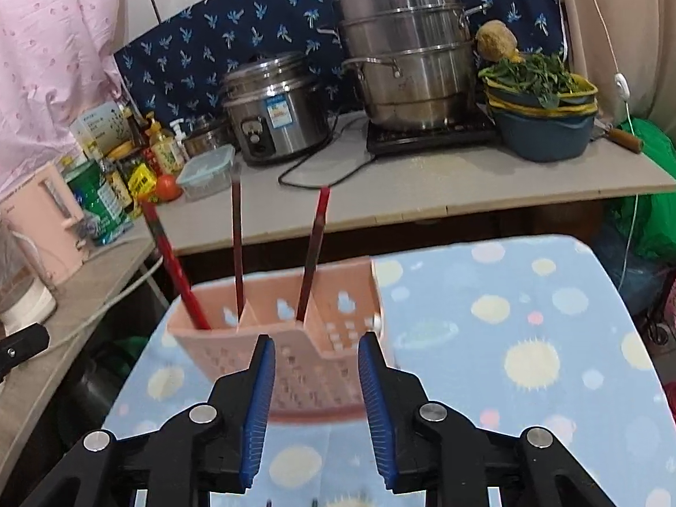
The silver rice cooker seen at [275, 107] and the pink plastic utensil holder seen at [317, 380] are 26.4 inches apart.
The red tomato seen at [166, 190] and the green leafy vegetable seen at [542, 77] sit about 35.3 inches from each other.
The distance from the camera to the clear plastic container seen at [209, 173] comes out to 31.5 inches.
